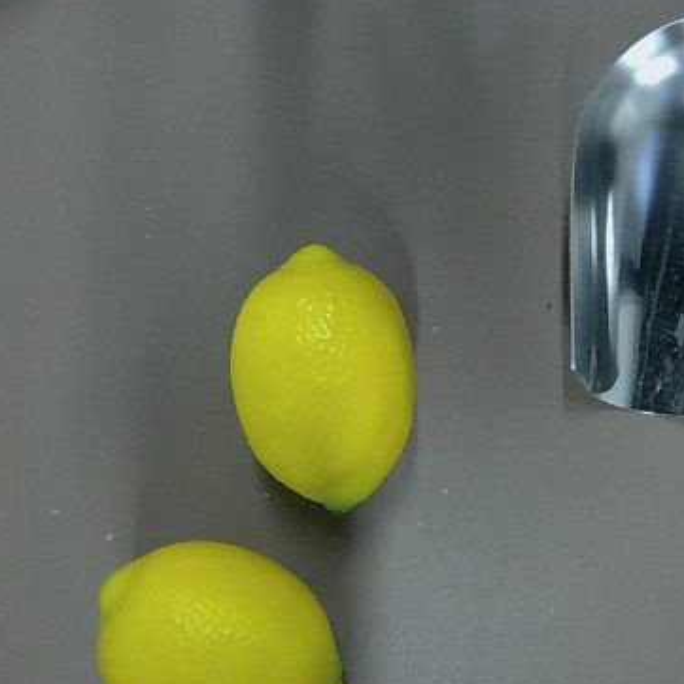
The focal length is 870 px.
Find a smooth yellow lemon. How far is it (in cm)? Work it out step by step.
Location: (218, 647)
Edge pixels: (99, 639), (333, 639)
Apparent size = 333 - 99 = 234 px
True size ≈ 7.9 cm
Depth = focal length · true size / apparent size = 870 · 7.9 / 234 = 29.4 cm
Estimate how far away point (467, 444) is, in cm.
34.5
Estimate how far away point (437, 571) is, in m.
0.344
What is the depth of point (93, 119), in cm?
35.5
